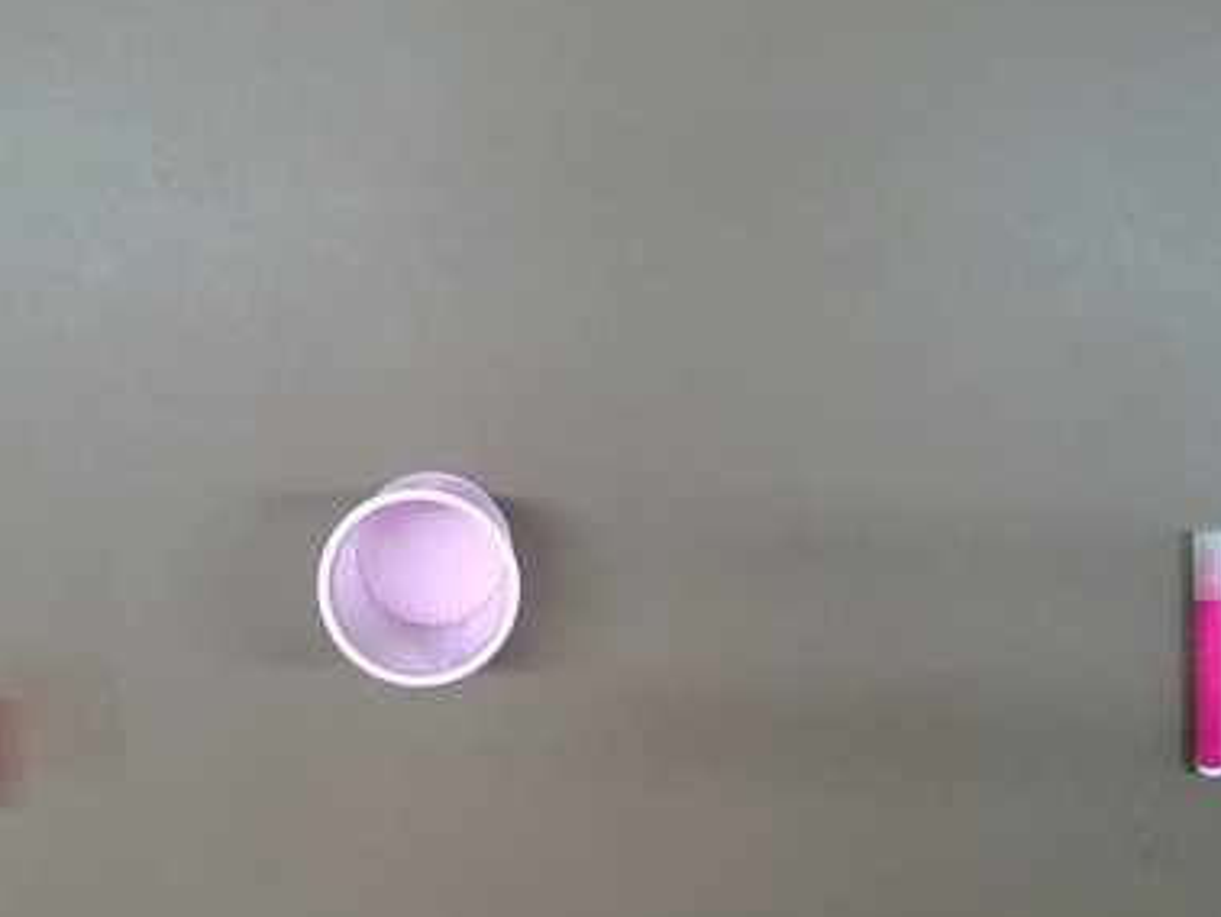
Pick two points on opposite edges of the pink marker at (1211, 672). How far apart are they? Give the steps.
Actual size: about 13.1 cm
Endpoints: (1211, 531), (1211, 776)
Size in pixels = 776 - 531 = 245 px
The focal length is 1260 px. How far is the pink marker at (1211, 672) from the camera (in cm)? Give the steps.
Depth = focal length * actual size / size in pixels = 1260 * 13.1 / 245 = 67.4 cm
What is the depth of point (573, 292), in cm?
62.8
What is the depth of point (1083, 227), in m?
0.61
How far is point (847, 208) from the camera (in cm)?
61.4
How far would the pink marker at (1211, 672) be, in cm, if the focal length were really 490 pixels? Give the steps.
Depth = focal length * actual size / size in pixels = 490 * 13.1 / 245 = 26.2 cm
